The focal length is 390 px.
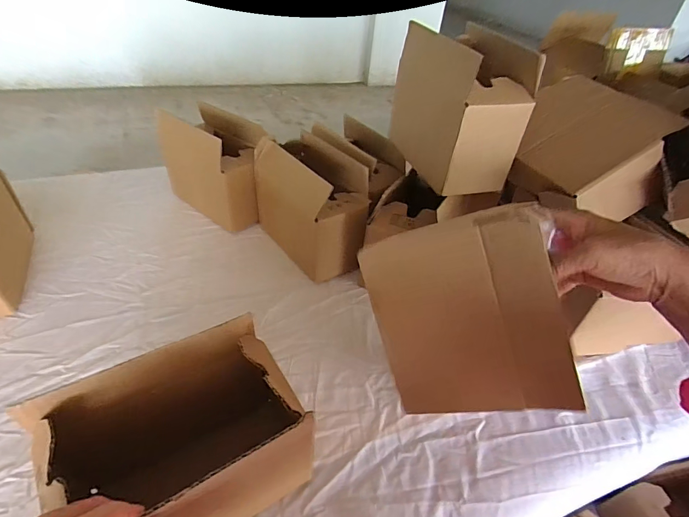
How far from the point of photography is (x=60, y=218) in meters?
0.664

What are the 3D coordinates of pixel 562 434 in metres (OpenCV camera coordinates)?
(0.250, 0.203, 0.450)

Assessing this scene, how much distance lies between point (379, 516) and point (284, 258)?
369 mm

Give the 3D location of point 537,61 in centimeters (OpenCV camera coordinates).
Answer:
(20.9, -21.4, 42.5)

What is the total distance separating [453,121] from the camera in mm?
436

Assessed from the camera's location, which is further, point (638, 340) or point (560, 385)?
point (638, 340)

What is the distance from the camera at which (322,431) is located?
422 mm

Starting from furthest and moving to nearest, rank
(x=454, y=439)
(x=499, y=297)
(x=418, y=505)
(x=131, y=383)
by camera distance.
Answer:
(x=454, y=439), (x=418, y=505), (x=499, y=297), (x=131, y=383)

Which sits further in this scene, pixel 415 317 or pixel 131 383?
pixel 415 317

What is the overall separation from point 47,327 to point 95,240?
18.2 centimetres

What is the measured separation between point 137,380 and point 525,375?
0.314 m

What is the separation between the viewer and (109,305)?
0.527 meters

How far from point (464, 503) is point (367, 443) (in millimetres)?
108

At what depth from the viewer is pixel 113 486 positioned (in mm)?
367

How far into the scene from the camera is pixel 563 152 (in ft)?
1.698

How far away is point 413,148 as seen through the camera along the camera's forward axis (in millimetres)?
531

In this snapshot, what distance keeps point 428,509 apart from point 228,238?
47.2 cm

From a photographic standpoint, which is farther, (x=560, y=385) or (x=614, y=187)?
(x=614, y=187)

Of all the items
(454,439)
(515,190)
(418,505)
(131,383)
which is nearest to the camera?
(131,383)

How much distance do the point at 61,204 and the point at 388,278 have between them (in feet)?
2.101

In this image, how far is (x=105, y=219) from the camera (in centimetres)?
66.8

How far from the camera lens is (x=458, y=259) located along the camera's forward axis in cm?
34.7

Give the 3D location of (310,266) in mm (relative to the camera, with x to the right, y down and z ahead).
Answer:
(-50, 13, 580)
